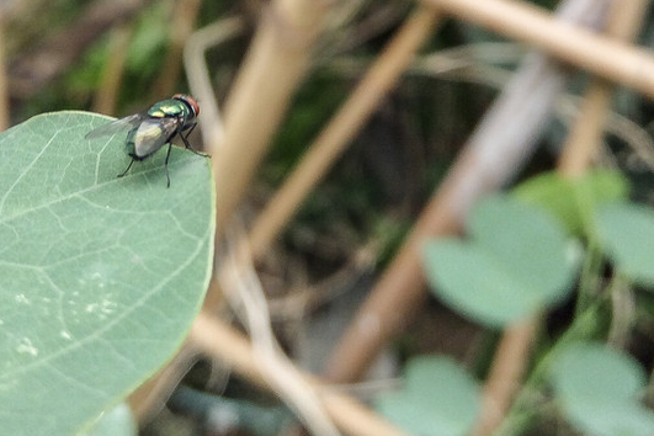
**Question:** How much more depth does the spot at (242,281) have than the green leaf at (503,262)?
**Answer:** 3 cm

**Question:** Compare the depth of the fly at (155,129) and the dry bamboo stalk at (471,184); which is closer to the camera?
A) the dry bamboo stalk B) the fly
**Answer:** B) the fly

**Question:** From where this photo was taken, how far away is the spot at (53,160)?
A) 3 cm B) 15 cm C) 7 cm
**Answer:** C) 7 cm

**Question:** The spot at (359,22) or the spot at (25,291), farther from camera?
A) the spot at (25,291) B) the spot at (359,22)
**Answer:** B) the spot at (359,22)

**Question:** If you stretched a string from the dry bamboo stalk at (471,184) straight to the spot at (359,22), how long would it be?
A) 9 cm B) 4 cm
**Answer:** B) 4 cm

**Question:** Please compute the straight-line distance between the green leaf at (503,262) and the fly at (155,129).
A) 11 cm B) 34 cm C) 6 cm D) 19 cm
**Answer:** C) 6 cm

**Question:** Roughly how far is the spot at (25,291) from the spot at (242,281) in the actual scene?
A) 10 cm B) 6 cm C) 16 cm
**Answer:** A) 10 cm

